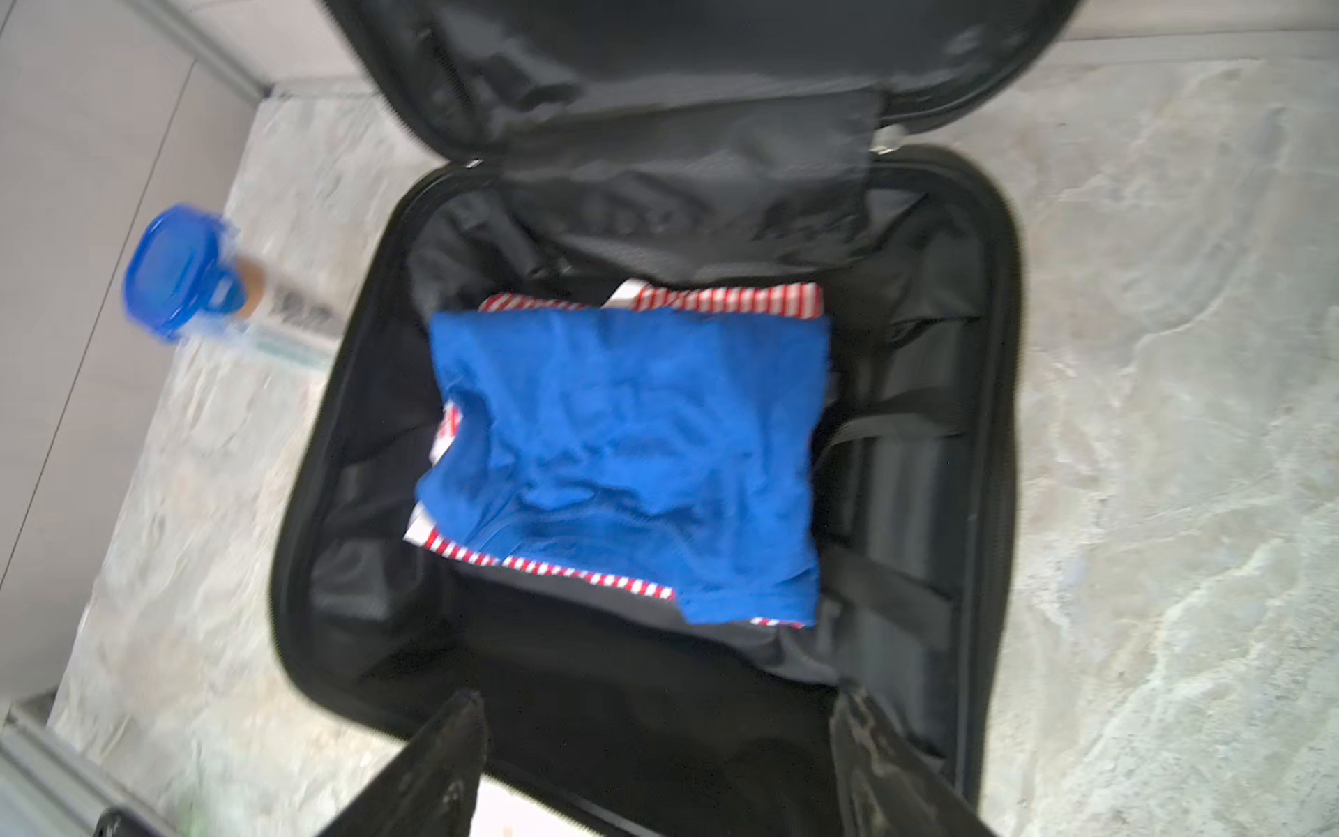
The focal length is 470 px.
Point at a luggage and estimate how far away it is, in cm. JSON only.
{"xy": [657, 137], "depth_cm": 27.0}
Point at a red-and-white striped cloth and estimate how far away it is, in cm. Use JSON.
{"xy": [788, 300], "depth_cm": 29.0}
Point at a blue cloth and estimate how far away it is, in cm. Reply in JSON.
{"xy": [625, 460], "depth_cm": 29.5}
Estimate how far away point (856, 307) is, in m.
0.286
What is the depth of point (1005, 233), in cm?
21.2
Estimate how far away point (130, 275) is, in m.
0.336
